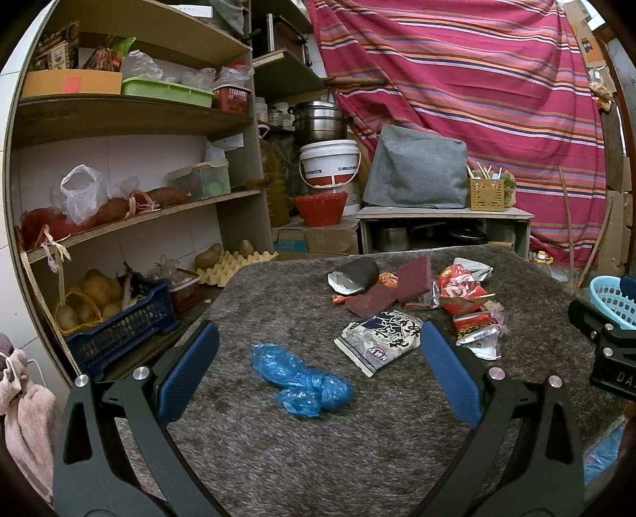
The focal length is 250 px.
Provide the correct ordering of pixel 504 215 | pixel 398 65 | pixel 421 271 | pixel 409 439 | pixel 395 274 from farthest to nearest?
1. pixel 398 65
2. pixel 504 215
3. pixel 395 274
4. pixel 421 271
5. pixel 409 439

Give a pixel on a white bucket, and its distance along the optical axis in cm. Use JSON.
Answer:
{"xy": [330, 163], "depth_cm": 110.3}

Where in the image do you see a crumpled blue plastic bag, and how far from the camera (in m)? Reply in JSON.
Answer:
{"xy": [302, 380], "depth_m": 0.222}

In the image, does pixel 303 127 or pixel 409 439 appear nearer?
pixel 409 439

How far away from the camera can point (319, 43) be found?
108.9 centimetres

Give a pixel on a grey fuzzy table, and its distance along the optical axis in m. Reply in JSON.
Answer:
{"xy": [278, 438], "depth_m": 0.182}

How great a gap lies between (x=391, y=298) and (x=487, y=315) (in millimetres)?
172

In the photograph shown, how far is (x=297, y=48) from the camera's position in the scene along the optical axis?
97.8 centimetres

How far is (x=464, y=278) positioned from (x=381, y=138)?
881mm

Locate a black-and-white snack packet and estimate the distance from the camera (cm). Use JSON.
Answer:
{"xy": [378, 338], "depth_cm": 29.3}

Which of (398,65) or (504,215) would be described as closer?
(504,215)

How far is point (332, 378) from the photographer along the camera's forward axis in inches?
8.46

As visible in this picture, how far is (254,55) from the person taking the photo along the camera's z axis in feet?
2.613

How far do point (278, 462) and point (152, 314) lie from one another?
19.49 inches

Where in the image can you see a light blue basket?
[612,298]

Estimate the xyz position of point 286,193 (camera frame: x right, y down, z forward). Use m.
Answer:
(-0.169, -0.322, 1.282)

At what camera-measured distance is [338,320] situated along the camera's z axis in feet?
1.229

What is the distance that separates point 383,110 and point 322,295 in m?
1.122

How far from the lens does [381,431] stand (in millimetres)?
177

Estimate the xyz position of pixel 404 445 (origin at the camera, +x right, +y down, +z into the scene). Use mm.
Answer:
(75, 167, 156)

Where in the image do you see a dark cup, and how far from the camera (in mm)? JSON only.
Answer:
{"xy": [358, 275], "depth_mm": 423}

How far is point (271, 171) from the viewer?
105.2 cm

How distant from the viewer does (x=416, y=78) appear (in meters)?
0.984
